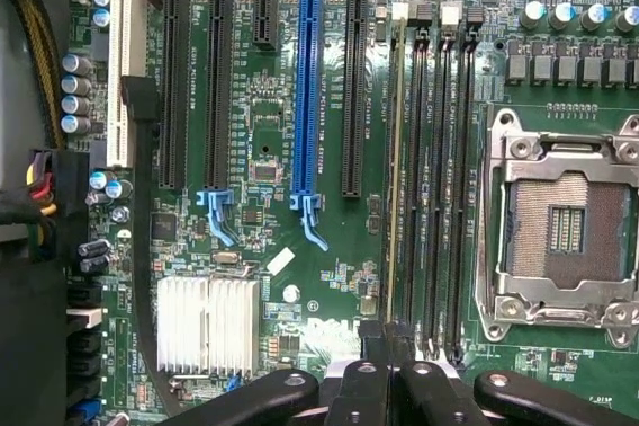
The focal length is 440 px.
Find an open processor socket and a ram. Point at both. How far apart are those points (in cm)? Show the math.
Open processor socket: pixel (567, 219), depth ≈ 19.2 cm
Ram: pixel (396, 178), depth ≈ 19.2 cm
Gap in the image plane ≈ 7.7 cm
Depth gap = 19.2 − 19.2 = 0.0 cm
Straight-line distance = √(gap in the image plane² + depth gap²) = √(7.7² + 0.0²) = 7.7 cm
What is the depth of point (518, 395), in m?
0.094
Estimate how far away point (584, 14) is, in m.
0.186
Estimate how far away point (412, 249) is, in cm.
19.5
